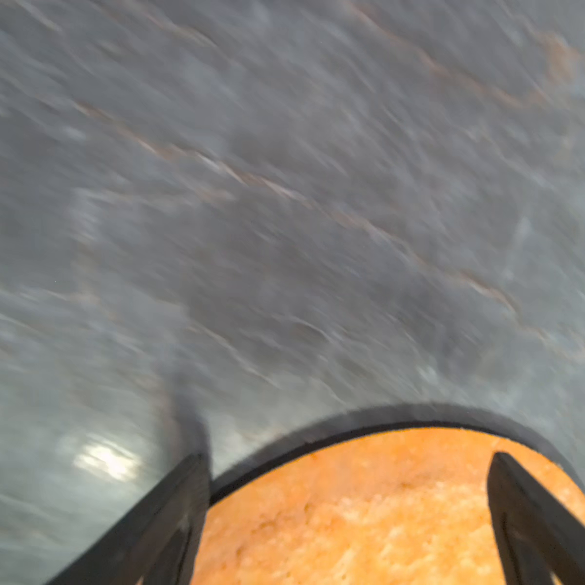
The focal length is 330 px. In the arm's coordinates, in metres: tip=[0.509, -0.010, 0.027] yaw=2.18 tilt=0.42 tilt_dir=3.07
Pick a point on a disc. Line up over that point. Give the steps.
Disc: pixel (374, 517)
Spot straight below the gripper: (333, 464)
Offset right in the picture ≈ 0.013 m
Offset up in the picture ≈ -0.019 m
Picture right, in the arm's axes = (cos(yaw), sin(yaw)) = (cos(2.18), sin(2.18)) = (-0.572, 0.820)
Picture up, in the arm's axes = (-sin(yaw), cos(yaw)) = (-0.820, -0.572)
Move = offset right × picture right + offset up × picture up = 0.013 × (-0.572, 0.820) + (-0.019) × (-0.820, -0.572) = (0.008, 0.022) m
Goal = tip + move = (0.509, -0.010) + (0.008, 0.022) = (0.517, 0.012) m
Length of the move = √(0.008² + 0.022²) = 0.023 m
Lined up to begin with (within 0.02 m)? 0.023 ≥ 0.02, so no
